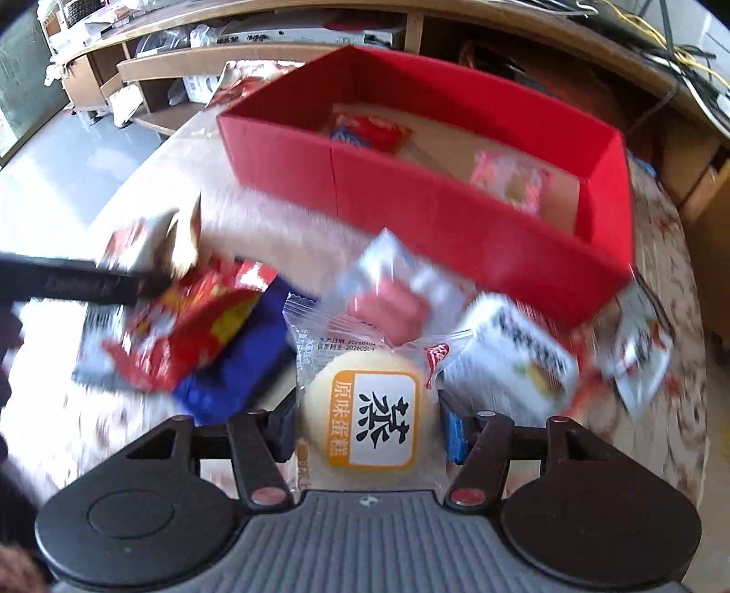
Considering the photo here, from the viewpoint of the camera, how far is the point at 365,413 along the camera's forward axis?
109 mm

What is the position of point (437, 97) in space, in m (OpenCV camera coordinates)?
(0.068, -0.217, 0.281)

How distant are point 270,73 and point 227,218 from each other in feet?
0.934

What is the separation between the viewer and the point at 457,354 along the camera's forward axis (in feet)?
0.584

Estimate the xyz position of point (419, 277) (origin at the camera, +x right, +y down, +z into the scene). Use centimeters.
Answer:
(3.1, -2.4, 20.7)

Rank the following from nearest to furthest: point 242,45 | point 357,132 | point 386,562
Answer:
point 386,562 < point 357,132 < point 242,45

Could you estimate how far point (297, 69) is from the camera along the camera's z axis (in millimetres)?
235

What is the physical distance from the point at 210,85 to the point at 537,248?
74.6 centimetres

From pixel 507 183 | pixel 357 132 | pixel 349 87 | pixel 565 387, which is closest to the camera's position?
pixel 565 387

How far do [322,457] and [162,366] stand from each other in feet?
0.382

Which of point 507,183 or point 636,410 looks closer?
point 636,410

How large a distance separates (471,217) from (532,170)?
0.112 m

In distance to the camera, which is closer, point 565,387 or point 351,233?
point 565,387

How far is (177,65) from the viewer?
41.5 cm

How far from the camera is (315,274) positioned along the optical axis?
217 mm

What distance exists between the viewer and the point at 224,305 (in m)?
0.172

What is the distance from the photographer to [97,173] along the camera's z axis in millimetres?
796

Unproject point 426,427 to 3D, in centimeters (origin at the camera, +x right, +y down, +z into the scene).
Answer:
(2.0, 3.8, 11.1)

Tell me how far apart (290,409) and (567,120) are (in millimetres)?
317

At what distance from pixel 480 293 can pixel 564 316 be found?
57 mm

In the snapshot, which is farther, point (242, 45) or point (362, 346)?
point (242, 45)

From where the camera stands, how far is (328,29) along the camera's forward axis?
1.065 feet

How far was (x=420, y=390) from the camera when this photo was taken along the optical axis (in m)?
0.114
